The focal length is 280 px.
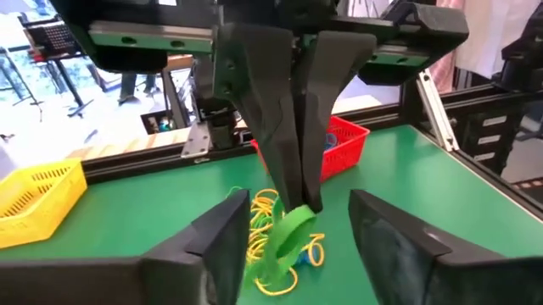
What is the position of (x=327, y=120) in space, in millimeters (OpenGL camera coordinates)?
(24, 15, -121)

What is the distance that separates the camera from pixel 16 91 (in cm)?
348.4

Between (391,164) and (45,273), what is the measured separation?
0.443m

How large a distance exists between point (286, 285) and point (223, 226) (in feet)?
0.761

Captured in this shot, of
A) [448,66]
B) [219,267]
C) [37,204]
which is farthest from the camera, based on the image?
[448,66]

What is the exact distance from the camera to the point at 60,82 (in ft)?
11.663

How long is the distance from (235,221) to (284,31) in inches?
2.94

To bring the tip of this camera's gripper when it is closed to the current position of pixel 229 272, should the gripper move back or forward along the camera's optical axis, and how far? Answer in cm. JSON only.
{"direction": "back", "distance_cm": 3.4}

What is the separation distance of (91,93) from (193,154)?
156.68 inches

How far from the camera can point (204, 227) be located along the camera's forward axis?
73mm

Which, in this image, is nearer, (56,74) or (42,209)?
(42,209)

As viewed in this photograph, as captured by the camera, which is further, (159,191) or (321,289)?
(159,191)

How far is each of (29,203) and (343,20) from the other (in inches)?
22.94

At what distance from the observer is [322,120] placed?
12.0 cm

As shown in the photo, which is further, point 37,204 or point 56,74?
point 56,74

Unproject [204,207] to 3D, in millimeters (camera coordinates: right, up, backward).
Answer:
(-101, -76, -401)

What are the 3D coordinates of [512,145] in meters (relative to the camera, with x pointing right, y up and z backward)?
(0.502, 0.021, -0.572)

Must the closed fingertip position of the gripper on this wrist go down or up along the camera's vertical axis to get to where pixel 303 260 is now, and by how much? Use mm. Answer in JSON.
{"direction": "down", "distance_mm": 93}

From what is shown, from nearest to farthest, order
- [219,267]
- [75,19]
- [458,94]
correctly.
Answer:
[219,267], [75,19], [458,94]

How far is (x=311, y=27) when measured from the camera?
12.6cm

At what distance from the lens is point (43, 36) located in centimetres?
292.1

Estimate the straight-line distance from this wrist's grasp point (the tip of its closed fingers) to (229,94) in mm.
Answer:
67

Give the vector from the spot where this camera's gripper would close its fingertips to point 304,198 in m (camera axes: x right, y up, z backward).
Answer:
(0.003, 0.000, -0.009)

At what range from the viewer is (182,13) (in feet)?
0.397

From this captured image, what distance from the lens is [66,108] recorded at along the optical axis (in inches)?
141.44

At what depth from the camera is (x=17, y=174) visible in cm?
46.4

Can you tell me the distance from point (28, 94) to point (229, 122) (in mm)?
4432
